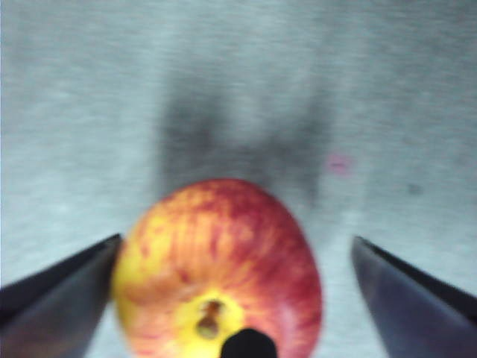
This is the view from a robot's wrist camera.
Exercise: find the lateral displacement from the fingertips to the apple seen at (216, 262). Report lengths in cm. Positive means right.
-0.8
